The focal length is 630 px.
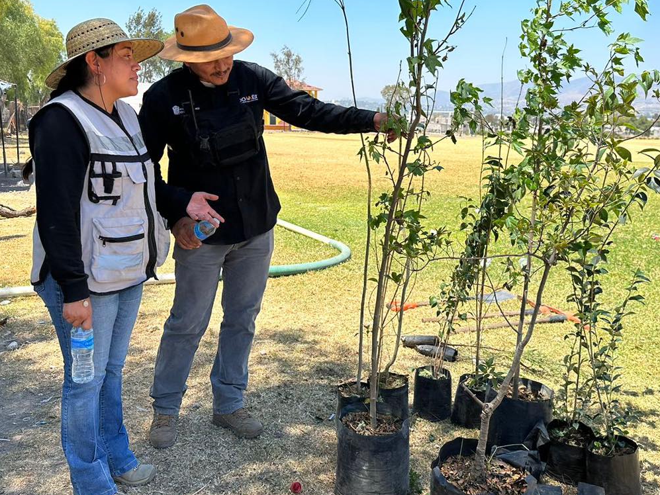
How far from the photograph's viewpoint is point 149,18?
7735 cm

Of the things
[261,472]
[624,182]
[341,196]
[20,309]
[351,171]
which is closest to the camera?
[624,182]

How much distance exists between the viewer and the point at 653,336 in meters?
5.65

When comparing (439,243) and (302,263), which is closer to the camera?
(439,243)

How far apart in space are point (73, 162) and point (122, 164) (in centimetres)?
21

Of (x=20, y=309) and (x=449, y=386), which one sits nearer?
(x=449, y=386)

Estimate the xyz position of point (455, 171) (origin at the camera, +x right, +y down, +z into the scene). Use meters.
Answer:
(4.71, -2.87, 23.81)

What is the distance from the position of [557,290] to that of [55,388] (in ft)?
17.6

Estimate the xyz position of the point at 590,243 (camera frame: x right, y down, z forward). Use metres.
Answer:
(1.06, -0.02, 2.60)

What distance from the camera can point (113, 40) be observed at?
8.25ft

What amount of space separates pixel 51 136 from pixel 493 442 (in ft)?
8.56

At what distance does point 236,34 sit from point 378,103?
1190 mm

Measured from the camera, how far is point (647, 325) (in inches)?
235

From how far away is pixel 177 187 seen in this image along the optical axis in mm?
3198

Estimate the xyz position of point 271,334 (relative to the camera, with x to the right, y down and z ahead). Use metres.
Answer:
(-0.50, 0.73, 5.39)

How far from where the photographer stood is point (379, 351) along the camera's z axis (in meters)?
3.31

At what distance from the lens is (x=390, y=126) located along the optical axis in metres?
2.81

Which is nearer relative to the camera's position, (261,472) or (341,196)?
(261,472)

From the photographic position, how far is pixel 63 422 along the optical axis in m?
2.72

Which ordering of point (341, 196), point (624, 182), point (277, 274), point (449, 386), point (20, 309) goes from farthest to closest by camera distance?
point (341, 196) → point (277, 274) → point (20, 309) → point (449, 386) → point (624, 182)

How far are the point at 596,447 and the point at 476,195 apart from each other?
12.4m

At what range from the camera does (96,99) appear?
2614mm

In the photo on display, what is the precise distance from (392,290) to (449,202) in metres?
8.10
